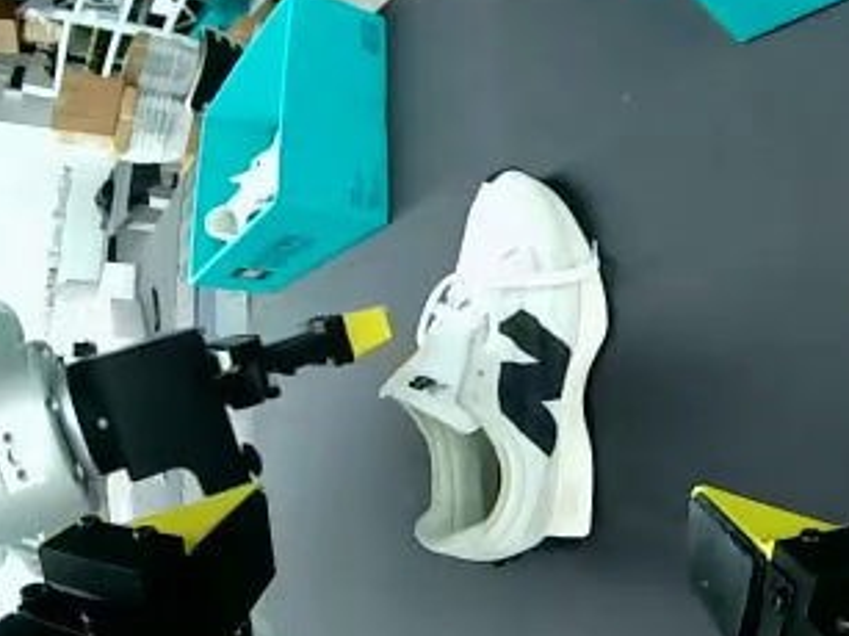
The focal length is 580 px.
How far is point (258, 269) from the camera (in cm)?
76.9
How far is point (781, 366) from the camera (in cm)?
31.4
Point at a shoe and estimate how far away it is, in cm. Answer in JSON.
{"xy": [515, 366], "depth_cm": 38.9}
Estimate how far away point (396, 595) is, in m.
0.581
